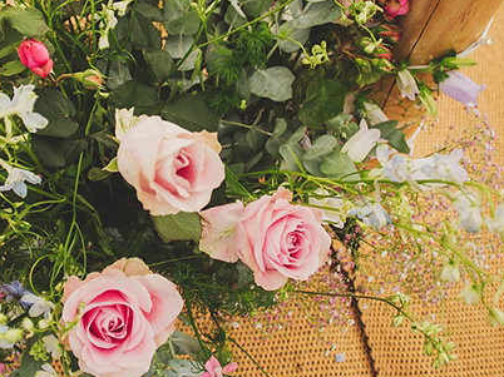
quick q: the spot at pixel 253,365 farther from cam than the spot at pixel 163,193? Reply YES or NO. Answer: YES
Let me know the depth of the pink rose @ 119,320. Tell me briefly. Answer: About 0.391m.
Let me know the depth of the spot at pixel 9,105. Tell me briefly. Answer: 0.343m.
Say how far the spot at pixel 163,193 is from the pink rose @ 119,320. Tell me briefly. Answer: ~0.077m
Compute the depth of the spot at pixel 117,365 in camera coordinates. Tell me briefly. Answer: That's 0.377m.
